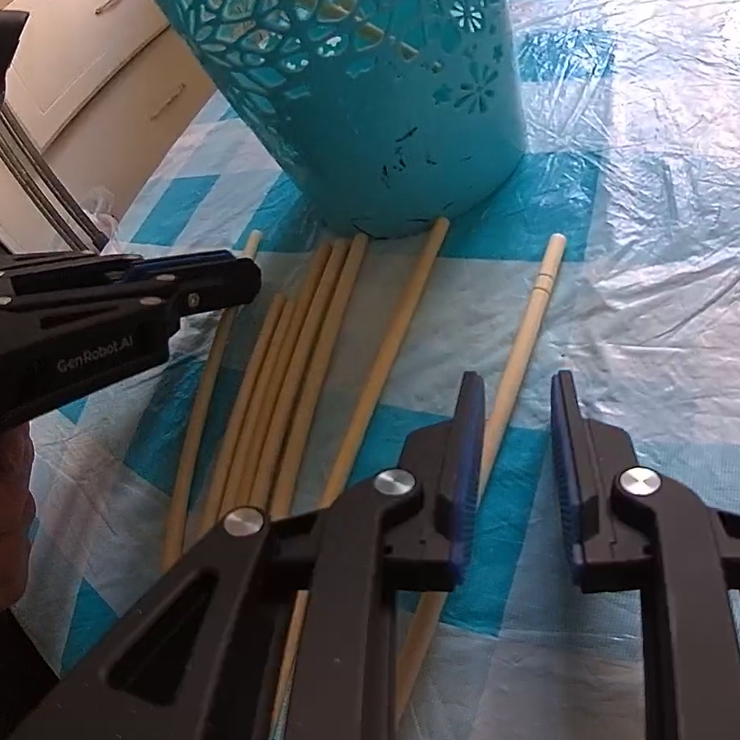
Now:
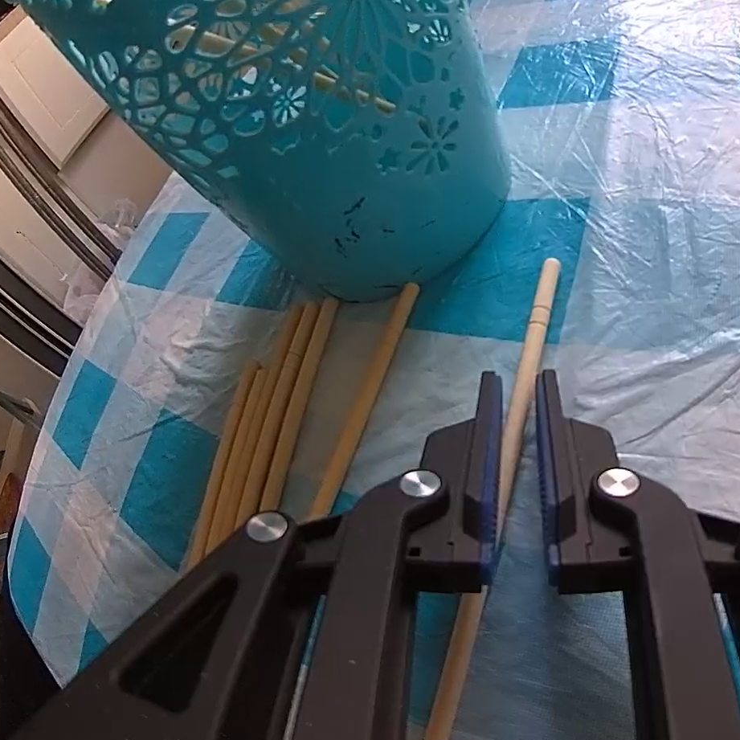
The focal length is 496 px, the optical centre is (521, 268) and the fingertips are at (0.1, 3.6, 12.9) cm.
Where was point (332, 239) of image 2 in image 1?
[380, 166]
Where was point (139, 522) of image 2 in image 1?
[146, 466]
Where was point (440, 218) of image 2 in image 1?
[476, 155]
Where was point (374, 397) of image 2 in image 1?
[411, 315]
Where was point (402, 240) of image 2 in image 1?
[441, 173]
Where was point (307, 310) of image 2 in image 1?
[336, 247]
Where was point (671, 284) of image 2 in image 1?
[678, 215]
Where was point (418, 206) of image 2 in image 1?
[459, 142]
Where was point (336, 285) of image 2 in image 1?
[370, 219]
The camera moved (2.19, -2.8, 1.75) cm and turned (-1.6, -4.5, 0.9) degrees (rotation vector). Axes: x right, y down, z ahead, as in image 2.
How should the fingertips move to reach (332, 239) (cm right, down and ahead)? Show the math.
Same point in image 1: (380, 166)
Lens distortion: small
With the camera's turn undone = (380, 166) rotated by (1.6, 4.5, -0.9) degrees = (419, 155)
Disparity in x = 419 − 332 = 87 px
Pixels from centre = 419 − 521 = -102 px
Depth = (focal length × move right − pixels from centre × move ahead) / disparity = (496 × 2.19 − (-102) × 1.75) / 87 = (1086.24 − (-178.5)) / 87 = 1264.74 / 87 = 14.5 cm
Right of the camera ≈ -5.9 cm
Down from the camera ≈ -0.9 cm
From the fingertips = (right, down, depth) − fingertips = (-5.9, -0.9, 14.5) − (0.1, 3.6, 12.9) = (-6.0, -4.5, 1.6) cm
Would the fingertips close on that exact spot? no
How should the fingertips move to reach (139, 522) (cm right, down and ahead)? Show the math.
Same point in image 1: (146, 466)
Lens distortion: too large to triangulate
Depth by eye ≈ 13.5 cm
Right of the camera ≈ -15.5 cm
Down from the camera ≈ 10.3 cm
From the fingertips = (right, down, depth) − fingertips = (-15.5, 10.3, 13.5) − (0.1, 3.6, 12.9) = (-15.6, 6.7, 0.6) cm
Would the fingertips close on that exact spot? no
